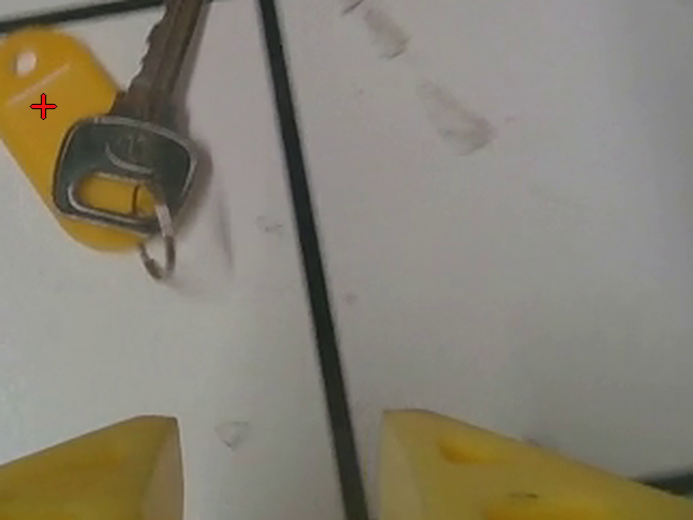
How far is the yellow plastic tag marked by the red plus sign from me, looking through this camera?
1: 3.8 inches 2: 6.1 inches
2
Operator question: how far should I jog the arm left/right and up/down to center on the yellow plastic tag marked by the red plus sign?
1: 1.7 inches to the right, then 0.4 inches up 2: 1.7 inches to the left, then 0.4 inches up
2
